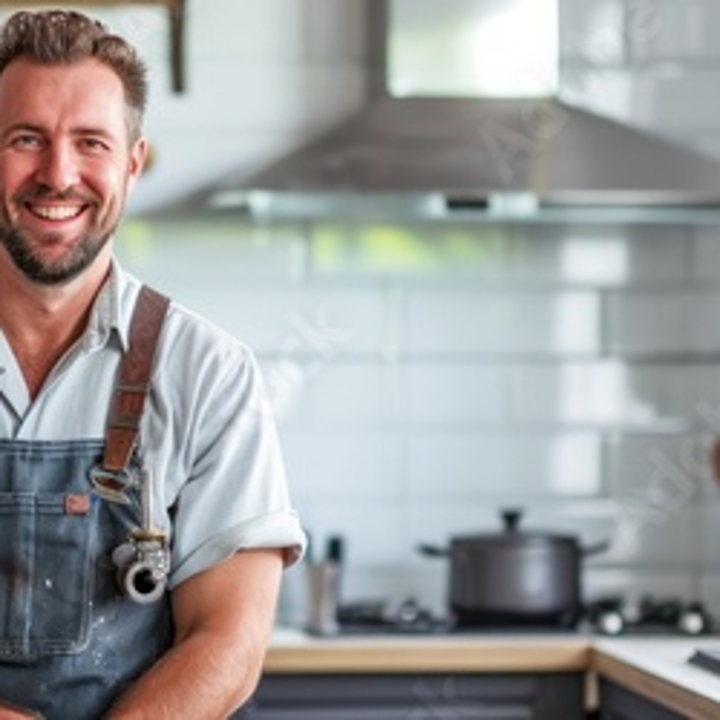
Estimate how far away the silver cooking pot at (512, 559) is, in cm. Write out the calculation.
Edges: (418, 545), (607, 548)
Physical size ≈ 29.8 cm
Apparent size = √((607 − 418)² + (548 − 545)²) = 189 px
Focal length ≈ 2320 px
Distance from the camera = focal length × physical size ÷ apparent size = 2320 × 29.8 ÷ 189 = 365.8 cm
